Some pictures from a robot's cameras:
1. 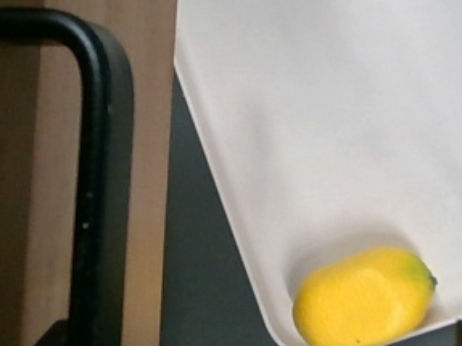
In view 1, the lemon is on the right.
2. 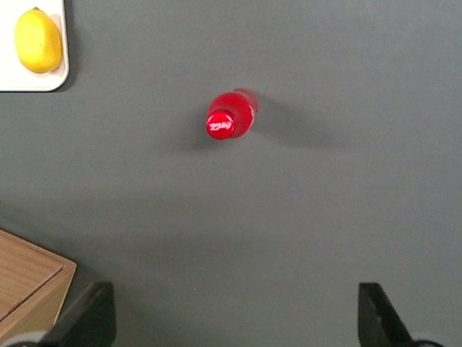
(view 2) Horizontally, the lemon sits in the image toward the left.
